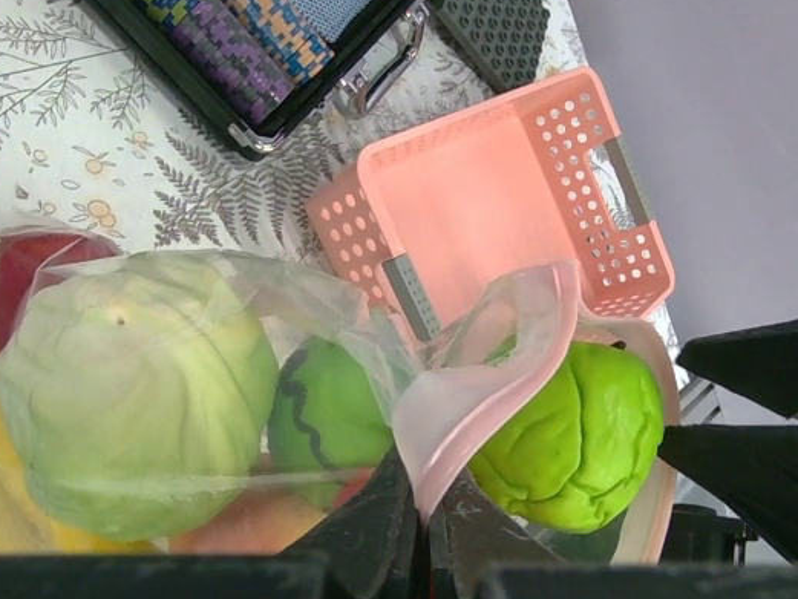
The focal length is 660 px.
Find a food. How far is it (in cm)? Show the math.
Location: (135, 368)
Edge pixels: (14, 443), (273, 353)
Span in the image = √((273 − 14)² + (443 − 353)²) = 274 px
Real span ≈ 9.4 cm
Depth = focal length × real span ÷ span in the image = 660 × 9.4 ÷ 274 = 22.6 cm
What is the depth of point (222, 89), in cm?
38.7
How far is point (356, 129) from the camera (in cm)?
48.7
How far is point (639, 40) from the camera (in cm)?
70.2
